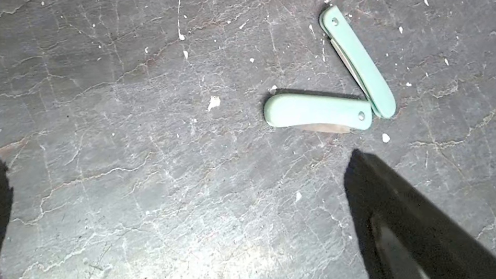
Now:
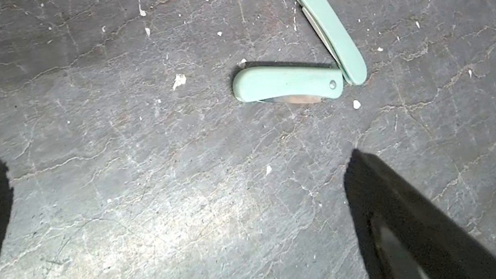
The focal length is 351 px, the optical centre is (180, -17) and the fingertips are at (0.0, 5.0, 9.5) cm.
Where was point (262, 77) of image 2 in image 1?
[291, 104]
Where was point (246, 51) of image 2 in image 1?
[277, 79]
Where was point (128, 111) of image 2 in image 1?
[167, 127]
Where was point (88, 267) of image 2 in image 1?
[126, 276]
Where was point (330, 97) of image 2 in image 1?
[359, 128]
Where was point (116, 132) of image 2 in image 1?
[155, 148]
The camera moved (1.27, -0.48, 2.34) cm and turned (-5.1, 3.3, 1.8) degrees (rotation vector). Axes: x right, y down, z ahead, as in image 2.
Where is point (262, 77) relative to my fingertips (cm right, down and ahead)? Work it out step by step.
Match in image 1: (291, 104)
Lens distortion: small, but non-square pixels can throw off triangulation
Estimated depth ≈ 25.8 cm
Right of the camera ≈ 6.0 cm
Down from the camera ≈ 6.5 cm
From the fingertips = (right, down, depth) - fingertips = (6.0, 6.5, 25.8) - (0.0, 5.0, 9.5) = (6.0, 1.5, 16.3) cm
Would the fingertips close on that exact spot? no
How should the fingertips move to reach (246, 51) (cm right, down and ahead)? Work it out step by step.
Match in image 1: (277, 79)
Lens distortion: small
Corrected for the turn = (277, 79) rotated by (5.1, -3.3, -1.8) degrees = (256, 42)
Shift in x = 256 - 246 = 10 px
Pixels from centre = 256 - 180 = 76 px
Depth = (focal length · move right - pixels from centre · move ahead) / shift = (351 · 1.27 - 76 · 2.34) / 10 = (445.77 - 177.84) / 10 = 267.93 / 10 = 26.8 cm
Right of the camera ≈ 5.0 cm
Down from the camera ≈ 4.9 cm
From the fingertips = (right, down, depth) - fingertips = (5.0, 4.9, 26.8) - (0.0, 5.0, 9.5) = (5.0, -0.1, 17.3) cm
Would the fingertips close on that exact spot? no
